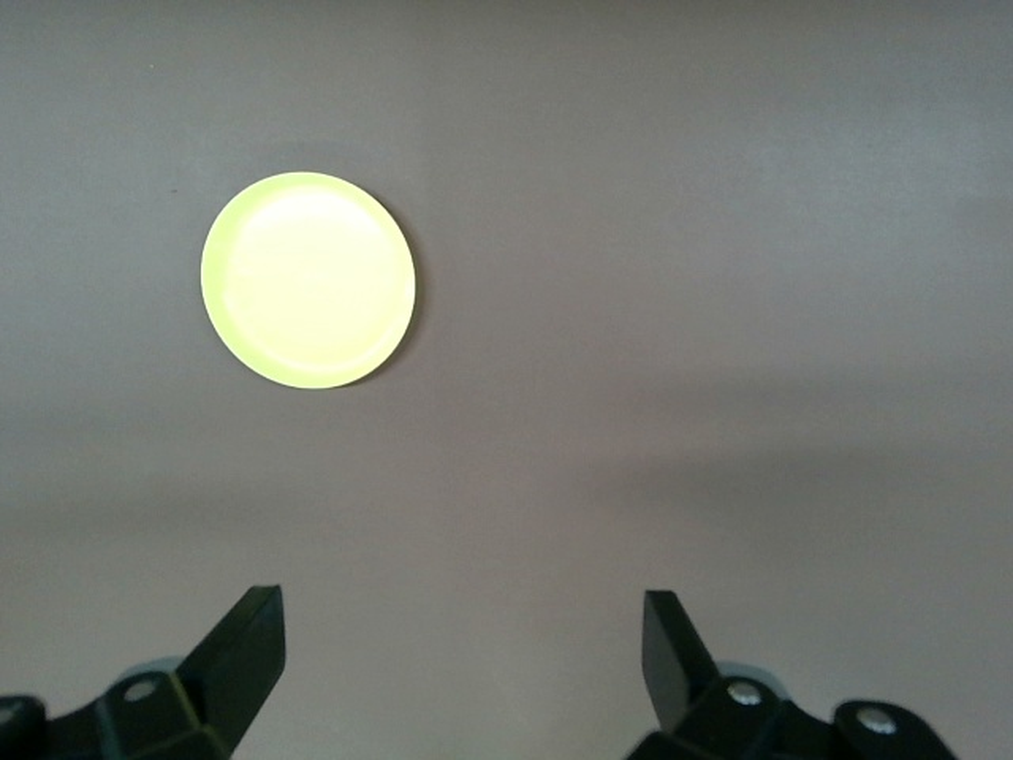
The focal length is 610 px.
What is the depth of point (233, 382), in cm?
55.4
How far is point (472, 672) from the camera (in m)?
0.601
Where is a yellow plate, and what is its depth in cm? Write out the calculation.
Location: (307, 273)
Endpoints: (307, 173), (307, 387)
Apparent size = 387 - 173 = 214 px
Real size ≈ 18.4 cm
Distance from the camera = focal length * real size / apparent size = 610 * 18.4 / 214 = 52.4 cm
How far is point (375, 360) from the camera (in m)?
0.539
